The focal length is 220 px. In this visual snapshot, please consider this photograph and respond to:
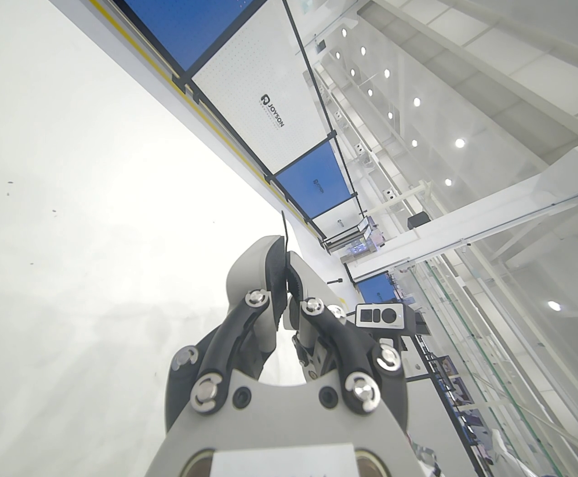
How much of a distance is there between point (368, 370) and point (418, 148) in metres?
5.834

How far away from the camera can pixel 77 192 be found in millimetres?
189

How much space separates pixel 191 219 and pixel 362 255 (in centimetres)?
417.0

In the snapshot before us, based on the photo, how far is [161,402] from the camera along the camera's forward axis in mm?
163

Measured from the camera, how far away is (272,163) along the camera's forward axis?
2.710 meters

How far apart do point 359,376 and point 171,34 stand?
7.997 ft

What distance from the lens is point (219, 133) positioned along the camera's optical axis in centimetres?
221.8

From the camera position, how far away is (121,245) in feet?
0.660

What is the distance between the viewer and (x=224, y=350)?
69 mm

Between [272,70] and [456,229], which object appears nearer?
[272,70]

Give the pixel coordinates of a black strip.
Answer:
[285, 222]

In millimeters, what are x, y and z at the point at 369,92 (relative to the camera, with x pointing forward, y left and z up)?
(5468, -2051, 3721)

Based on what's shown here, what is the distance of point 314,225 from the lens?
3.781 metres

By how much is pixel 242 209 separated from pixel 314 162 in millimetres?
2499

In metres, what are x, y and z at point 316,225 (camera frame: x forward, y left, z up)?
(3.800, -0.519, 0.233)

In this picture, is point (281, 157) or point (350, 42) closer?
point (281, 157)

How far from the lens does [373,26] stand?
4.849 m

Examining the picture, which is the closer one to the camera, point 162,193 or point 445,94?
point 162,193
